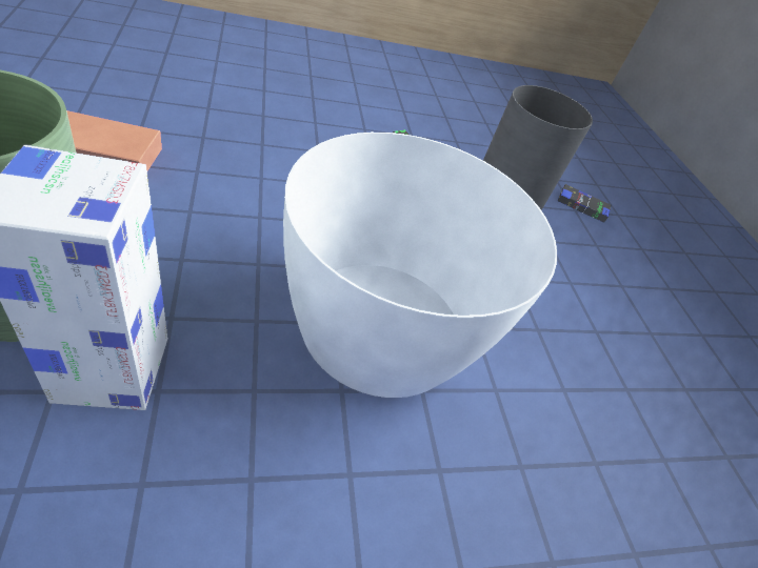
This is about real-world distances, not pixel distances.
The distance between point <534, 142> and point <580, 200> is 15.4 cm.
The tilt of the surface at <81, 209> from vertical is 90°.
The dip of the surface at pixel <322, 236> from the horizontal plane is 77°.
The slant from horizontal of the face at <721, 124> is 90°.
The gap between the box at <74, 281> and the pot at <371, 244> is 6.9 cm.
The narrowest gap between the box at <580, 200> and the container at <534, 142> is 4.0 cm.
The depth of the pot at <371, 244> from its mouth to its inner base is 11.4 cm.
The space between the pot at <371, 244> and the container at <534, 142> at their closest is 10.9 cm.
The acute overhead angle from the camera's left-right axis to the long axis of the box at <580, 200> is 26°.
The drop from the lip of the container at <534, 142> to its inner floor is 11.0 cm.
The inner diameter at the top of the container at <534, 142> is 7.5 cm.
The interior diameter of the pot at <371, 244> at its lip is 16.8 cm.
